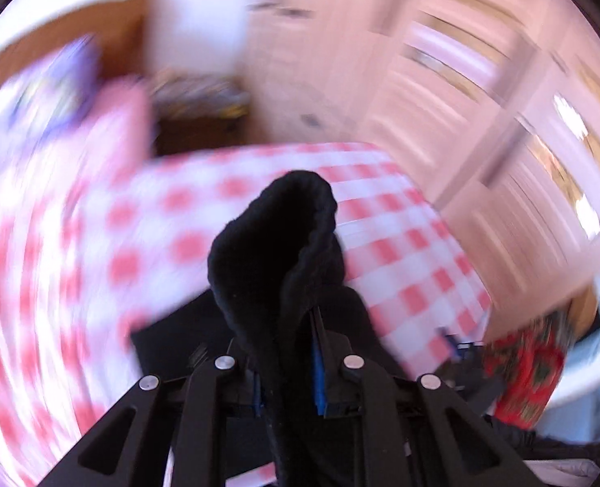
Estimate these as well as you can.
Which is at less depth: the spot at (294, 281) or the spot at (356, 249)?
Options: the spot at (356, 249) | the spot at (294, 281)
the spot at (294, 281)
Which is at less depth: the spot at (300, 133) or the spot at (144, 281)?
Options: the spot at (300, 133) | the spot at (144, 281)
the spot at (144, 281)
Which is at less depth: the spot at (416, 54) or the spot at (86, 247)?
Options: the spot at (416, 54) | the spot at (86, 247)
the spot at (86, 247)
